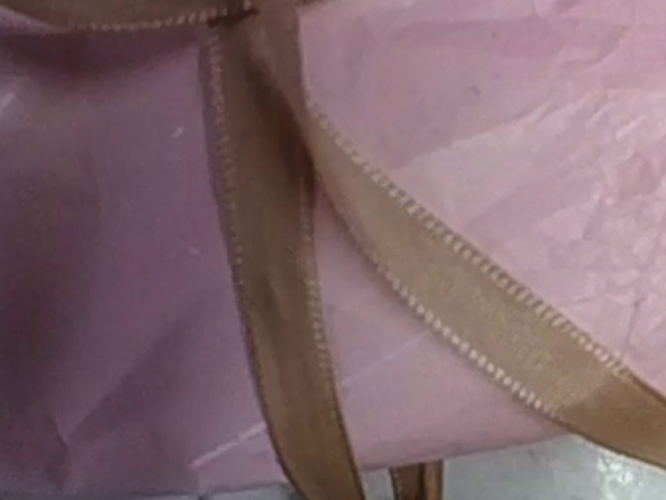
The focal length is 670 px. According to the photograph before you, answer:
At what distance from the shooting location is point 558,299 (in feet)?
0.234

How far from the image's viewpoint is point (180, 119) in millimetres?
81

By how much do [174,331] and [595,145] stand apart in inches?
2.22

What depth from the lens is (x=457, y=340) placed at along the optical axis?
75 millimetres

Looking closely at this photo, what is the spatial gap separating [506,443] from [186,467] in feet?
0.143

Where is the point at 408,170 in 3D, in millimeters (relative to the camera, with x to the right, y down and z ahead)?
(8, -9, 73)

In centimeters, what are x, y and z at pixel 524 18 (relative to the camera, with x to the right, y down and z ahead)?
(2.1, -2.6, 7.0)

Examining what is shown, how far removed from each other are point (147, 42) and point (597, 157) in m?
0.056

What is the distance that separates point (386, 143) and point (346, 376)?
28mm

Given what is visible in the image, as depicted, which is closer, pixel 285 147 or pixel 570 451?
pixel 285 147

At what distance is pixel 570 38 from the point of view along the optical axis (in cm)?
6.8

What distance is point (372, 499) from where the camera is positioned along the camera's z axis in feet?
0.340

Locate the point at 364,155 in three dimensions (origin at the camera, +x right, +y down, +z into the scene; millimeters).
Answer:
(4, -11, 74)

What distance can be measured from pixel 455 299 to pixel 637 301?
0.021m

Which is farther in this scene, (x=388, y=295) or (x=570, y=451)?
(x=570, y=451)

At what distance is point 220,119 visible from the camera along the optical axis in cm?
7.9

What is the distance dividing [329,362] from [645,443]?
0.145 feet

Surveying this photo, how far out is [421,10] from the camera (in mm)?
72

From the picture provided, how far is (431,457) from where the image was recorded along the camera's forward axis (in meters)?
0.082

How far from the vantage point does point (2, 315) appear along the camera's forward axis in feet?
0.294
